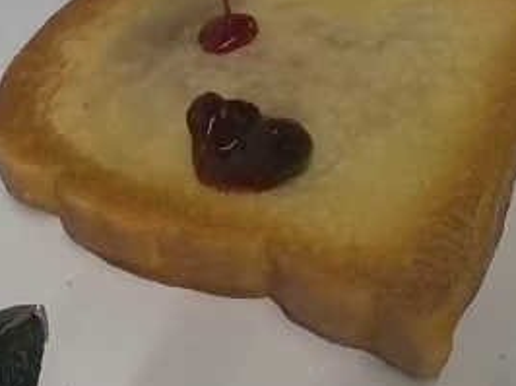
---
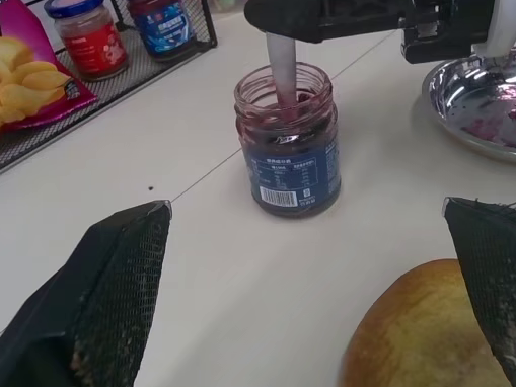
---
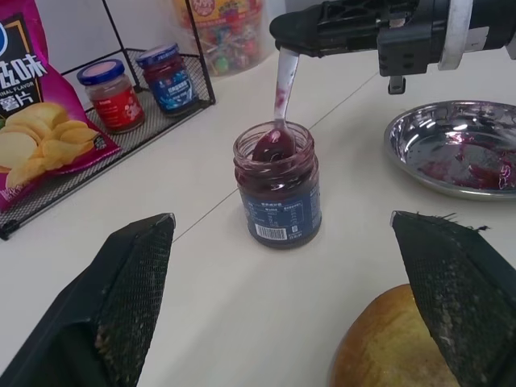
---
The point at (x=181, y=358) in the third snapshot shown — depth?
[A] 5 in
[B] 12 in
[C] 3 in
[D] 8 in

[D] 8 in

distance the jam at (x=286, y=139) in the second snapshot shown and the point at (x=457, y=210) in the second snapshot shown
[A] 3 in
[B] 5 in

[B] 5 in

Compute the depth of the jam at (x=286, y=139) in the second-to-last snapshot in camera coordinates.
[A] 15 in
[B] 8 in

[B] 8 in

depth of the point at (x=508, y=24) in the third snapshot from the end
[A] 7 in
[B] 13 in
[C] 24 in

[A] 7 in

